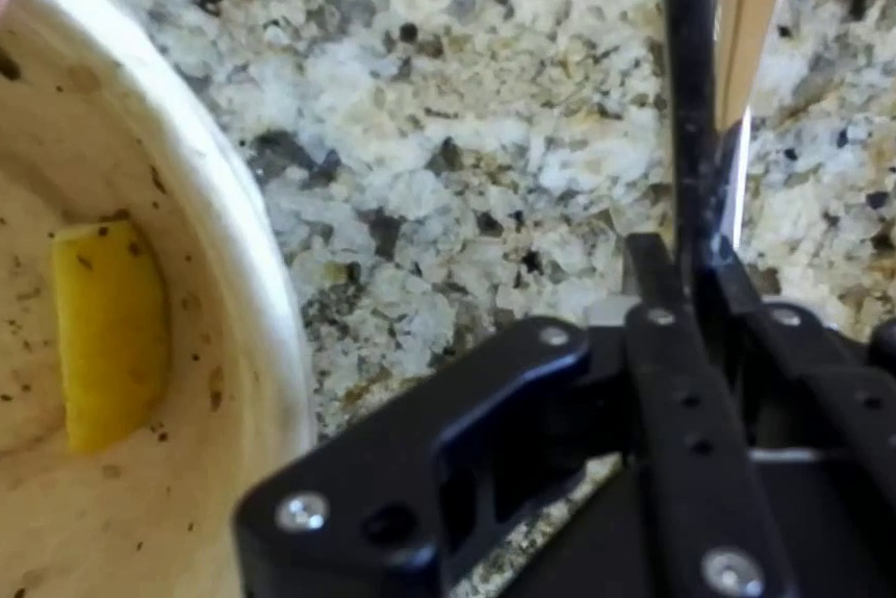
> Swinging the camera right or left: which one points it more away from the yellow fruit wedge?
right
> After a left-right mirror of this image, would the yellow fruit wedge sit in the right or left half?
right
